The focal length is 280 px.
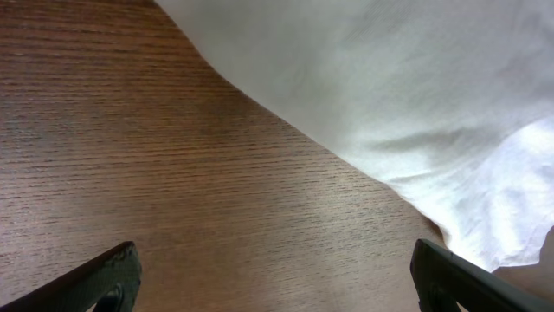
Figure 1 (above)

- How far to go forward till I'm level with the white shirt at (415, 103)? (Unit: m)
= 0.070
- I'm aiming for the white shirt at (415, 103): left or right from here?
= right
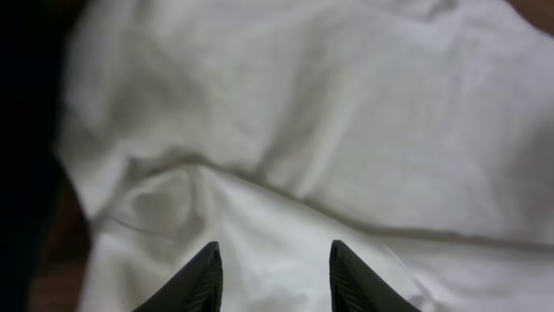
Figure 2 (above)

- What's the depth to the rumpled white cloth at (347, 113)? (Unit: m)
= 0.189
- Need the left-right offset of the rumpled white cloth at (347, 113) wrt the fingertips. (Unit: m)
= 0.047 to the right
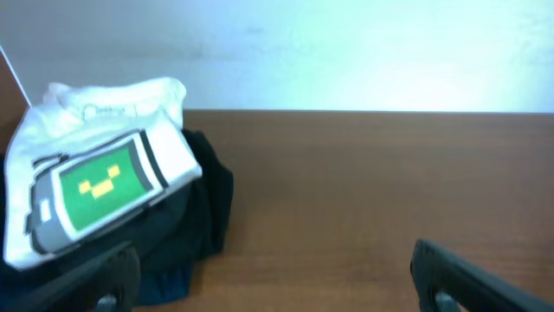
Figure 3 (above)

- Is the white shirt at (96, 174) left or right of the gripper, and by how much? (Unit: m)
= 0.150 to the left
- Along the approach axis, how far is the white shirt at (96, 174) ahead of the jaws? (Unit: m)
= 0.130
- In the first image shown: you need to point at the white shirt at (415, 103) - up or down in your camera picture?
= up
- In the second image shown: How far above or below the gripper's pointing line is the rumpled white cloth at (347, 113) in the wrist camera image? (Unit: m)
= 0.015 up
